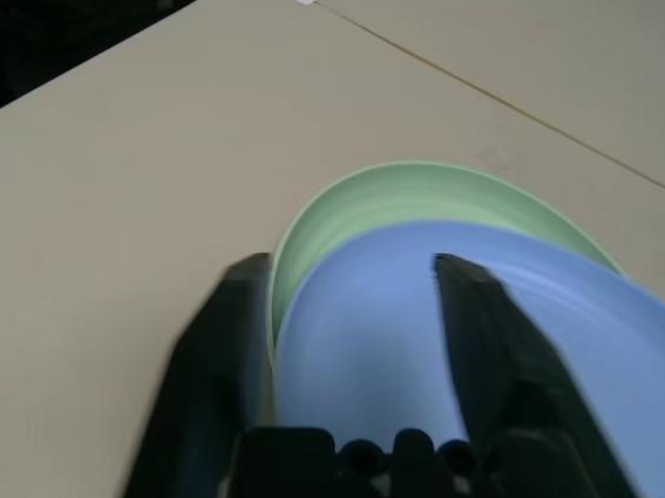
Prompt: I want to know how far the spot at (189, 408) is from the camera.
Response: 0.07 meters.

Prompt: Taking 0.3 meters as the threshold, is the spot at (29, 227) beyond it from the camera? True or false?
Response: False.

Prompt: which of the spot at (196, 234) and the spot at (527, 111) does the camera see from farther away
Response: The spot at (527, 111).

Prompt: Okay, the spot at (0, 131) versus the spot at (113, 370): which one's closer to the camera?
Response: The spot at (113, 370).

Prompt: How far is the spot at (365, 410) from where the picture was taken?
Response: 0.16 meters.

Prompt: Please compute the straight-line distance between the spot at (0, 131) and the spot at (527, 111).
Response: 0.38 meters.

